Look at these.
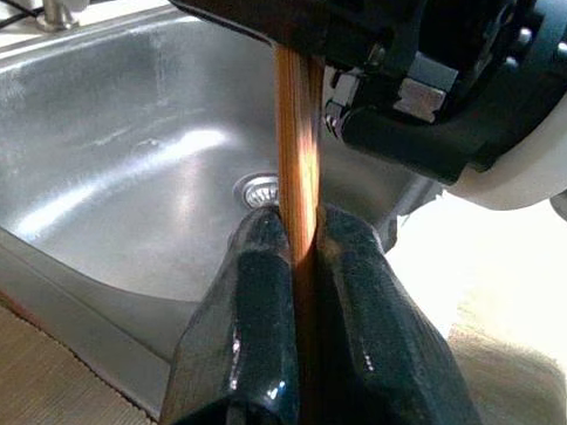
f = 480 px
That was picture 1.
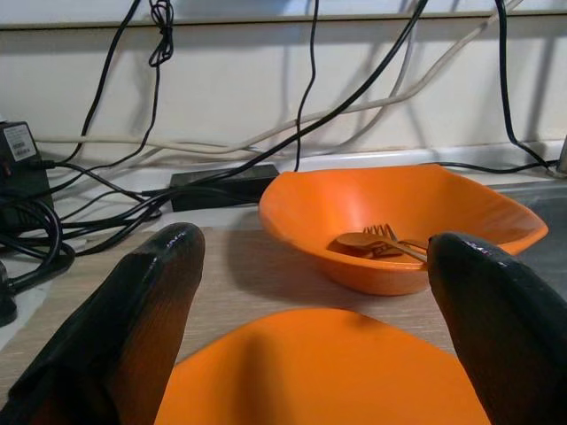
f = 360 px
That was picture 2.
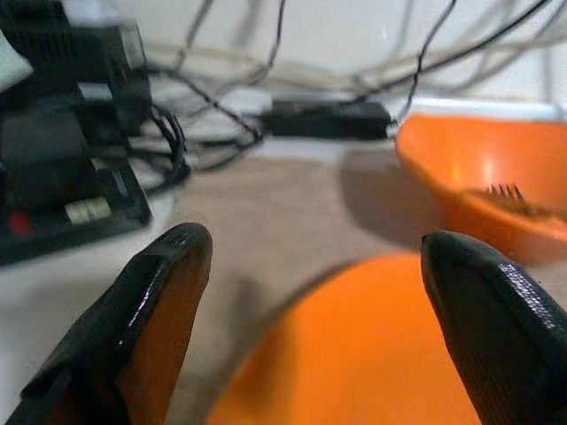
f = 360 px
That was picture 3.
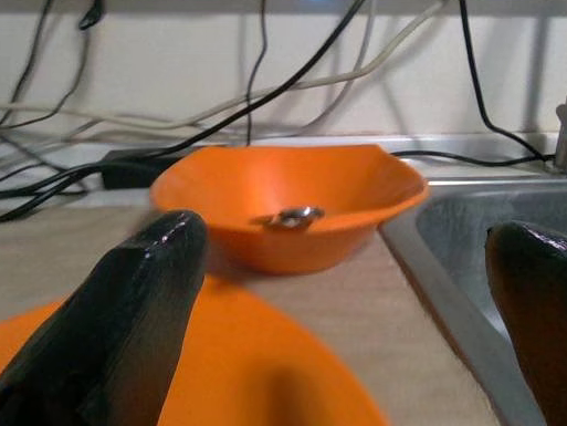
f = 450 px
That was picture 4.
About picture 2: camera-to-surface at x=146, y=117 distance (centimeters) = 43.4
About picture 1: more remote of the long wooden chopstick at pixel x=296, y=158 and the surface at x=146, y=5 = surface at x=146, y=5
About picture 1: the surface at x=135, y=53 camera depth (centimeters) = 52.5
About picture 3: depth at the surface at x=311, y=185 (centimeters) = 31.2
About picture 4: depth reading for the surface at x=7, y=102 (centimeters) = 50.2
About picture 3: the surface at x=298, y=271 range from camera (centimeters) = 22.2
